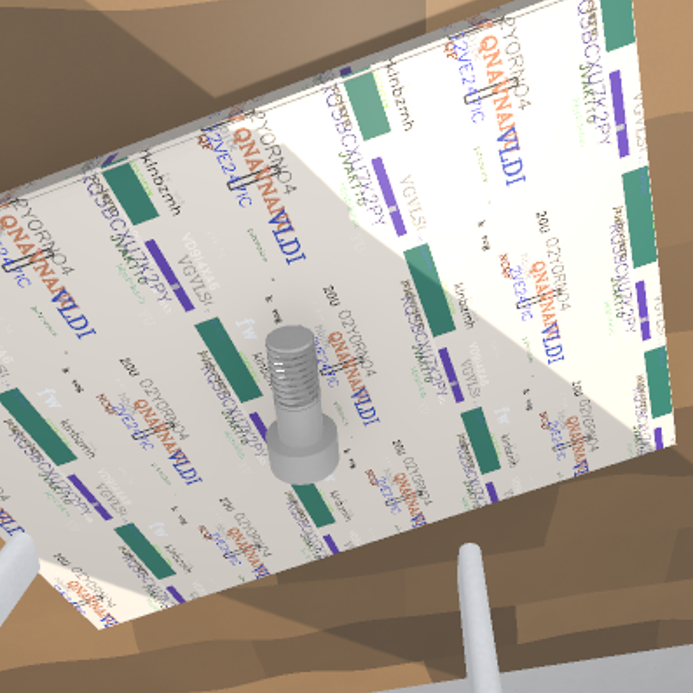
Determine the distance from the bolt at 299,411 to the book at 346,227. Tell me briefly.
Answer: About 0.046 m.
Measure how far the spot at pixel 206,81 and the spot at pixel 58,311 are from each other. Tell me briefly.
Answer: Looks like 0.064 m.
Let me know the depth of the spot at pixel 58,311. Tell me briefly.
Answer: Approximately 0.158 m.
